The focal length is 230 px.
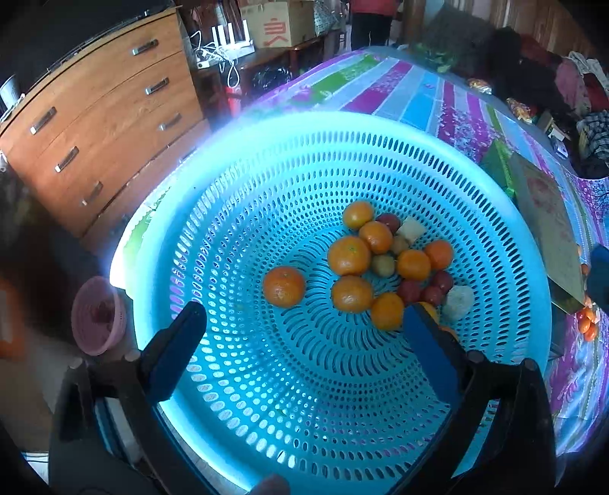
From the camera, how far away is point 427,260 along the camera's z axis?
0.741 ft

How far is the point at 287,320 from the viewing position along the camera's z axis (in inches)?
8.74

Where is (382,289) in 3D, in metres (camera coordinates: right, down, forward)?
(0.087, 0.049, 0.236)

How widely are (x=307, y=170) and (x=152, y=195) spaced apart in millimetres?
243

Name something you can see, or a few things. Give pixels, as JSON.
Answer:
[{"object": "blue basket", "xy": [506, 236]}]

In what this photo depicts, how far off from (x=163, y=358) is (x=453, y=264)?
298mm

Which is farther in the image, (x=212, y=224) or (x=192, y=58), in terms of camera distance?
(x=192, y=58)

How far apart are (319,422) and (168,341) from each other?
0.495 feet

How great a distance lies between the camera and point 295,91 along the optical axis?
467 millimetres

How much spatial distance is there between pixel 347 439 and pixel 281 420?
0.173ft

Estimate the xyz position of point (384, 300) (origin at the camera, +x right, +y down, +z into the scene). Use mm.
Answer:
(78, 54, 204)

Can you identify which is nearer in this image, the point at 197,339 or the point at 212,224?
the point at 197,339

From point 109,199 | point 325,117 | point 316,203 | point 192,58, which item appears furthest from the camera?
point 192,58

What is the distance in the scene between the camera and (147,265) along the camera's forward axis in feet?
0.411

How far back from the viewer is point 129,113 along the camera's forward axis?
22.90 inches

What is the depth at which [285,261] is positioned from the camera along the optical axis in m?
0.255

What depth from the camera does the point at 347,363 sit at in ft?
0.651

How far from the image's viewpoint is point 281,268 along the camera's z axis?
0.218 metres
